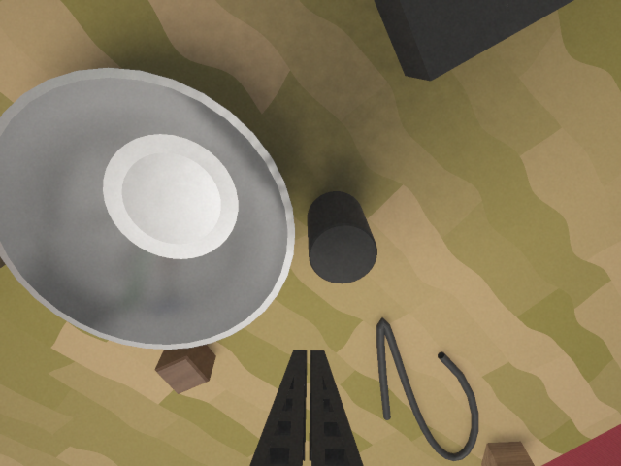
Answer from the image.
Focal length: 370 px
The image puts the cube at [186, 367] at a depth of twenty-one centimetres.
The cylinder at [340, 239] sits fifteen centimetres from the camera.
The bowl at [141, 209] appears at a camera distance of nineteen centimetres.
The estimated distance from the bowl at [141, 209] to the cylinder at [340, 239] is ten centimetres.
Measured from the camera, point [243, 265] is nineteen centimetres away.
